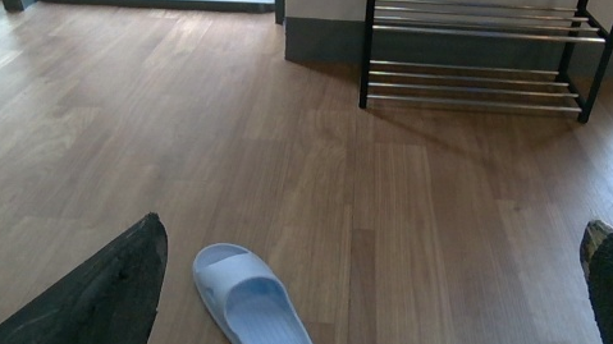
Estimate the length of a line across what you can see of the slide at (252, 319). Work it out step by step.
Physical span ≈ 9.0 cm
Edge pixels: (226, 337), (288, 296)
Span in the image = sqrt((288 - 226)^2 + (337 - 296)^2) = 74 px
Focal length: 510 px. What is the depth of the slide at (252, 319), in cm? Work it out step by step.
Depth = focal length * physical span / span in the image = 510 * 9.0 / 74 = 62.0 cm
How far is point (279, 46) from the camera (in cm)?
139.0
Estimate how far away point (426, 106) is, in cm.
112.8
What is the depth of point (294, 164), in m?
0.937
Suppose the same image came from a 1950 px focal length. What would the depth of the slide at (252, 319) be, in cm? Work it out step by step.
Depth = focal length * physical span / span in the image = 1950 * 9.0 / 74 = 237.2 cm
